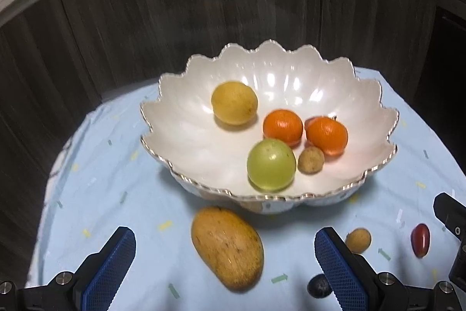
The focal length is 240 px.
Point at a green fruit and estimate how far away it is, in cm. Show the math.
Position in the image: (271, 164)
Opposite edges: (246, 165), (296, 165)
Size in the image = 296 - 246 = 50 px
Actual size: about 4.6 cm
Distance = focal length * actual size / size in the image = 240 * 4.6 / 50 = 22.1 cm
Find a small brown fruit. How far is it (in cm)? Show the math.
Position in the image: (310, 159)
Opposite edges: (309, 174), (313, 145)
Size in the image = sqrt((313 - 309)^2 + (174 - 145)^2) = 29 px
Actual size: about 2.9 cm
Distance = focal length * actual size / size in the image = 240 * 2.9 / 29 = 24.0 cm
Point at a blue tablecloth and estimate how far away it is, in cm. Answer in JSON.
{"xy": [103, 179], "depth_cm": 26.4}
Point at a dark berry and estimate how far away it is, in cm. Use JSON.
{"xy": [318, 286], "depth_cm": 15.8}
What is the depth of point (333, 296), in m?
0.16
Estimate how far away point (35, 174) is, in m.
0.66
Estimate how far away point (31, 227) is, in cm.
58.3
